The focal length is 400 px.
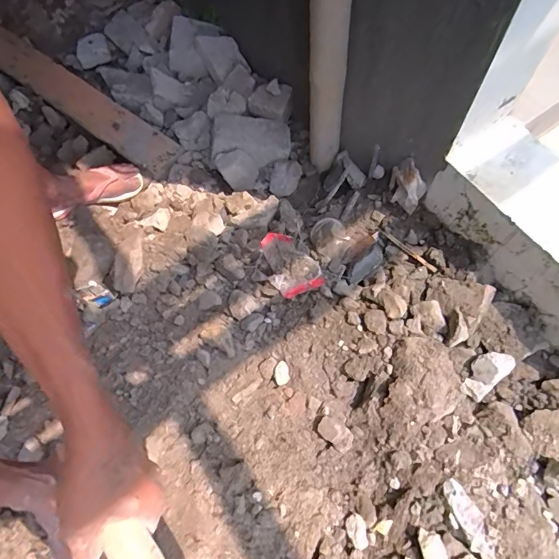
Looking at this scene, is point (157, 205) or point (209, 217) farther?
point (157, 205)

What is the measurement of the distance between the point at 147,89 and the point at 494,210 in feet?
3.119

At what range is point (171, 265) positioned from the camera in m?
0.840

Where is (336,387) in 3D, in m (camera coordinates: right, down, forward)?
(0.099, 0.188, 0.708)

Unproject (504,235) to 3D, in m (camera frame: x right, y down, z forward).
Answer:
(0.392, -0.077, 0.696)

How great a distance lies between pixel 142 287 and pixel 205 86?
63.3 centimetres

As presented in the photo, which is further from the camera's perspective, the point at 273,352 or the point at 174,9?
the point at 174,9

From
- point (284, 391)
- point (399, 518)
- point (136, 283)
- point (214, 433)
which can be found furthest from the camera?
point (136, 283)

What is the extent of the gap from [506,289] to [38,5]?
67.41 inches

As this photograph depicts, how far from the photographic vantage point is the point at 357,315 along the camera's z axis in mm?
741

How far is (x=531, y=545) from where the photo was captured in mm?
536

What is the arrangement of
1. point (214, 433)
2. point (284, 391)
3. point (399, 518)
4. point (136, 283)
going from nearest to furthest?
point (399, 518), point (214, 433), point (284, 391), point (136, 283)

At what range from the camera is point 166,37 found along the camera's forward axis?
1.198 meters

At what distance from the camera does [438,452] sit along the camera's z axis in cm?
60.2

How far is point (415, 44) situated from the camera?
23.79 inches

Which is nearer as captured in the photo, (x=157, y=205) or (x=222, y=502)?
(x=222, y=502)

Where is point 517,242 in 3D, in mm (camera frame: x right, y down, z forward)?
(404, -63, 676)

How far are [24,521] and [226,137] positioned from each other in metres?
0.827

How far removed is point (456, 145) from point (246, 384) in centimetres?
56.7

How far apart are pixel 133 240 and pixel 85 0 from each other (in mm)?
1095

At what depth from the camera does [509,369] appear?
0.735 metres

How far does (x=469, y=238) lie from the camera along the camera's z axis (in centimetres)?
78.0

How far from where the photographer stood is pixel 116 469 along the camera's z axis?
1.108 feet
